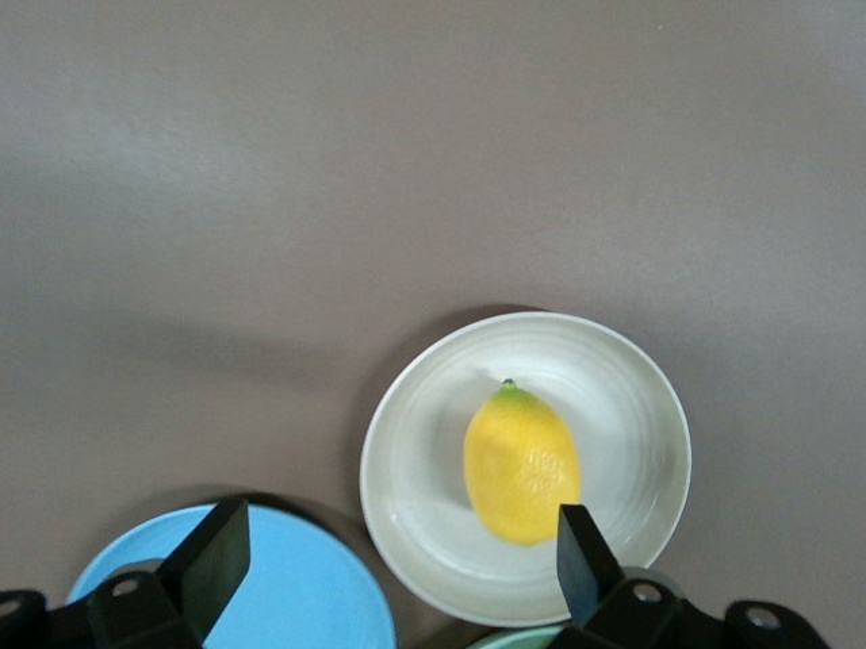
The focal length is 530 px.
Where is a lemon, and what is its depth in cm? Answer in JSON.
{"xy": [521, 467], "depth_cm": 27.3}
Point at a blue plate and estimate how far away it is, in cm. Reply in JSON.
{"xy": [307, 594], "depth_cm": 32.9}
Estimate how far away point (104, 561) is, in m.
0.30
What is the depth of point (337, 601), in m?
0.33
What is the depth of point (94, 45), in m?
0.28
